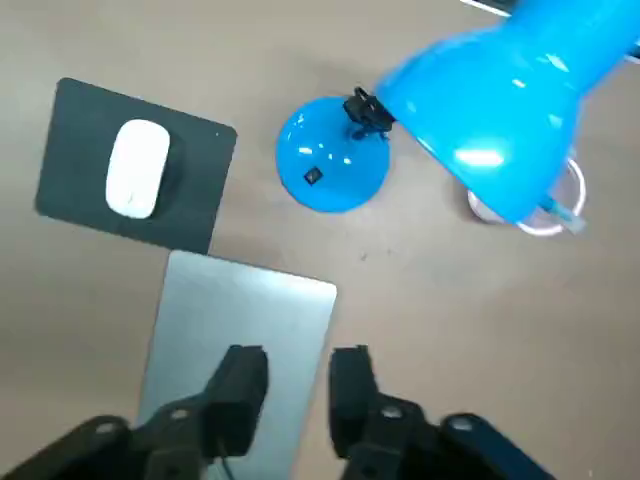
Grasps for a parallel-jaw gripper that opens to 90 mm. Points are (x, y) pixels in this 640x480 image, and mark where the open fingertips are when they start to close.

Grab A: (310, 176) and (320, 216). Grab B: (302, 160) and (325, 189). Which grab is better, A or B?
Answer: B

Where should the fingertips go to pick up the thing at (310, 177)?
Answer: [[301, 165], [322, 187]]

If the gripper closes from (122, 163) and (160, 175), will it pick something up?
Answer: No

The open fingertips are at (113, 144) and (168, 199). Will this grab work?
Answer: Yes

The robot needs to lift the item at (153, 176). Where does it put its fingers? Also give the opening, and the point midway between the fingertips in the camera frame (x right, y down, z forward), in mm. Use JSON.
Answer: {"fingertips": [[107, 159], [174, 180]], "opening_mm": 79, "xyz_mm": [-213, -87, 452]}

